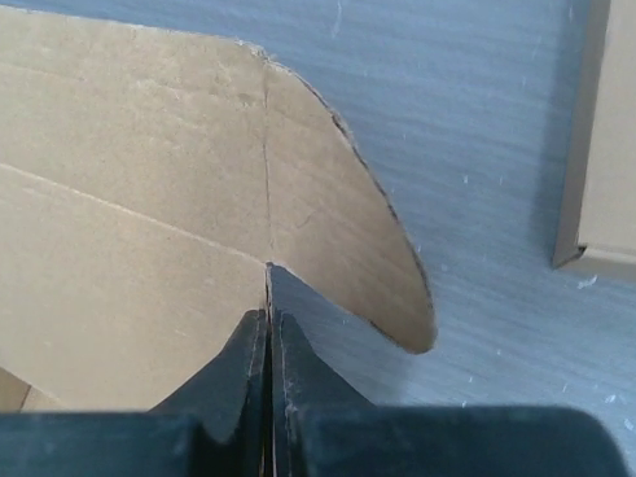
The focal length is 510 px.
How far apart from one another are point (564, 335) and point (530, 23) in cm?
22.2

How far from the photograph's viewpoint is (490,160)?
369 mm

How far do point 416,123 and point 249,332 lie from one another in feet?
0.971

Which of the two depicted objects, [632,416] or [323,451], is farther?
[632,416]

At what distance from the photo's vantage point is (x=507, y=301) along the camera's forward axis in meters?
0.347

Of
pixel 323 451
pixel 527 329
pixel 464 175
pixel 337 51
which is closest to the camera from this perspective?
pixel 323 451

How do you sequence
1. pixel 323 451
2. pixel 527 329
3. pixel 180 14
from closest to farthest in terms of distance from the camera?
pixel 323 451, pixel 527 329, pixel 180 14

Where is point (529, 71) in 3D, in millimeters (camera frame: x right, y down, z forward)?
(149, -118, 377)

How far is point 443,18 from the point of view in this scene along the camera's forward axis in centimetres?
39.7

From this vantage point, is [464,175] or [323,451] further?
[464,175]

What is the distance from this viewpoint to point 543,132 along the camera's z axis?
1.203 feet

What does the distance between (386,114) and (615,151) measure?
153mm

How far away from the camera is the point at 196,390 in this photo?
86mm

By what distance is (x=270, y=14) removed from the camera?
0.424 meters

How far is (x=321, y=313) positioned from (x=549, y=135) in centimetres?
19.9

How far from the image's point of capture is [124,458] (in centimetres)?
3.1

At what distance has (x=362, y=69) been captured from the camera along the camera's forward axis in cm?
39.9

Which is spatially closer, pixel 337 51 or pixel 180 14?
pixel 337 51

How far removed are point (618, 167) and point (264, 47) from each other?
0.269 meters

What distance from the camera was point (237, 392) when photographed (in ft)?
0.280

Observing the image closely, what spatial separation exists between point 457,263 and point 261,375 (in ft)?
0.923

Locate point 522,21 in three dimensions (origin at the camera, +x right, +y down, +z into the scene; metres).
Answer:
(0.147, -0.157, 0.386)

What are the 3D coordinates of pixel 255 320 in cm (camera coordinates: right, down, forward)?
(-1.6, 2.2, 13.2)
